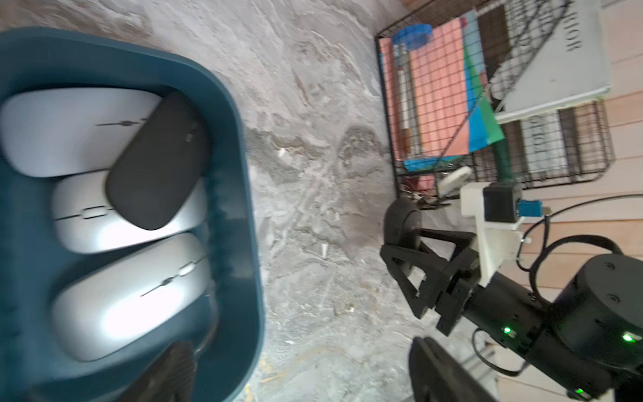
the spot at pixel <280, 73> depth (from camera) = 35.4 cm
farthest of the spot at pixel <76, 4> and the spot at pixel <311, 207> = the spot at pixel <311, 207>
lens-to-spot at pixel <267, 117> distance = 33.6 cm
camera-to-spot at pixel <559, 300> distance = 25.3 cm
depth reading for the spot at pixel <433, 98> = 51.1 cm
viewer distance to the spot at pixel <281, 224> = 33.9 cm
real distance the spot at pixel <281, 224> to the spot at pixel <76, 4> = 26.3 cm
